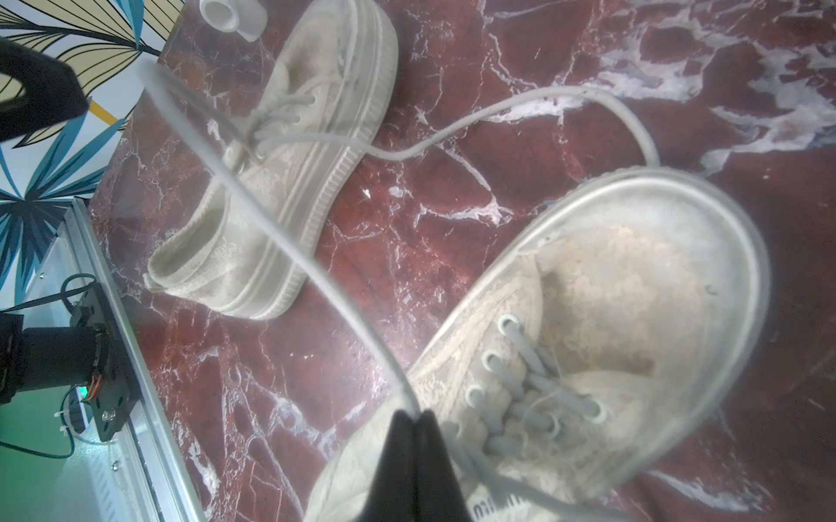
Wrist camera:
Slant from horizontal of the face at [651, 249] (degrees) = 26
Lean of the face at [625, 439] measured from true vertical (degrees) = 76
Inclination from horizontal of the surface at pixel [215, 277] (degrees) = 70
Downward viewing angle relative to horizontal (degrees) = 64
